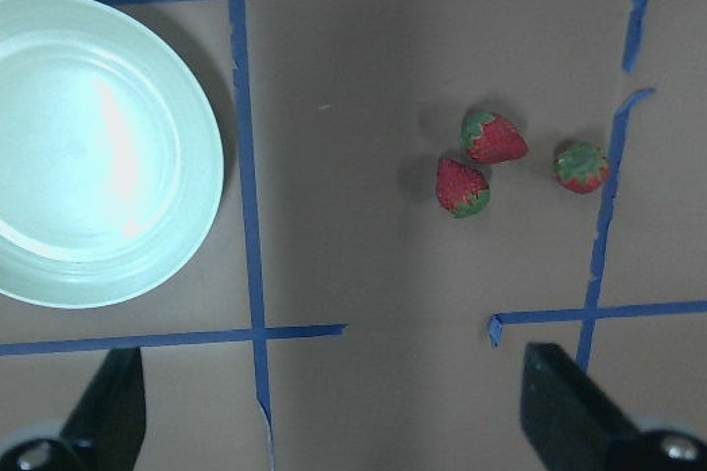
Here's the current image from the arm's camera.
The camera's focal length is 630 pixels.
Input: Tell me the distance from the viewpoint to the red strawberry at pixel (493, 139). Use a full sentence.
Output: From where the picture was taken, the red strawberry at pixel (493, 139) is about 37.5 cm away.
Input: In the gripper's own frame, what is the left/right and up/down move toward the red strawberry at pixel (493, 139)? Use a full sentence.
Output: The lateral and vertical move bringing the gripper in line with the red strawberry at pixel (493, 139) is 10.6 cm right and 3.3 cm up.
